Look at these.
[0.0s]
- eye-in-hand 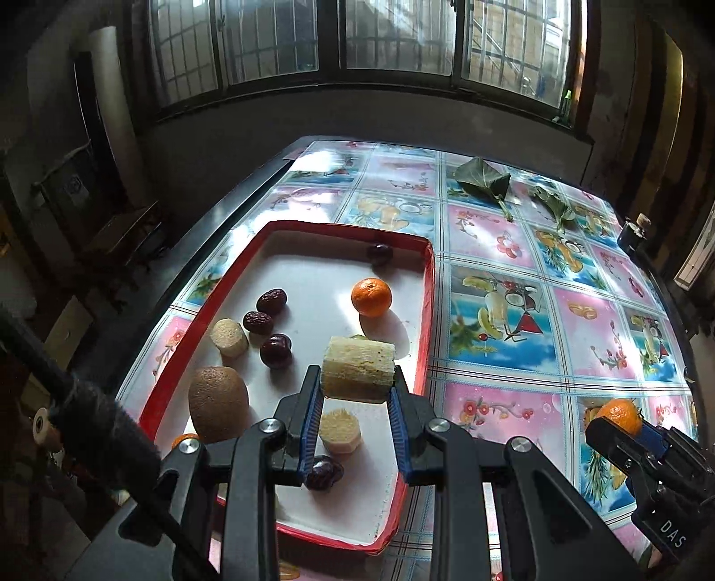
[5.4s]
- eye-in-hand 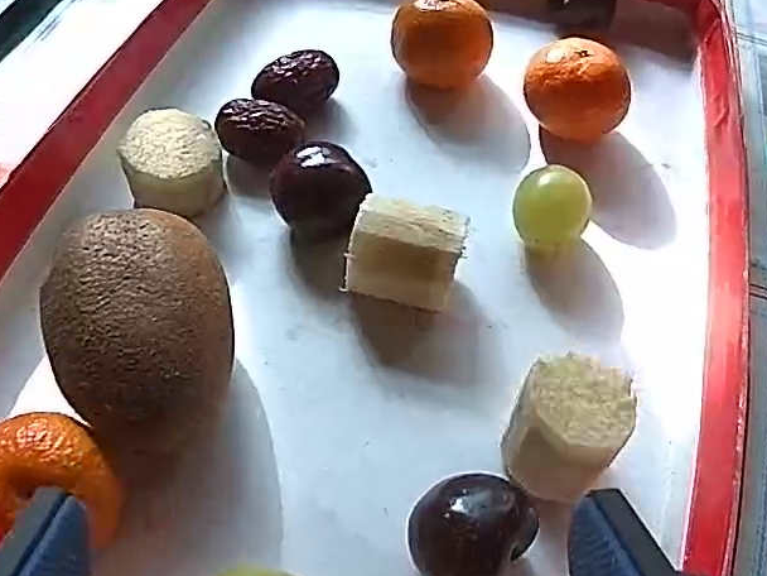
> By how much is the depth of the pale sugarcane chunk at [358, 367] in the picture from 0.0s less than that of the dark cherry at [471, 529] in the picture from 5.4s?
4.7 centimetres
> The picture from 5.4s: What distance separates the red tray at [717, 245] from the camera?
approximately 20.9 centimetres
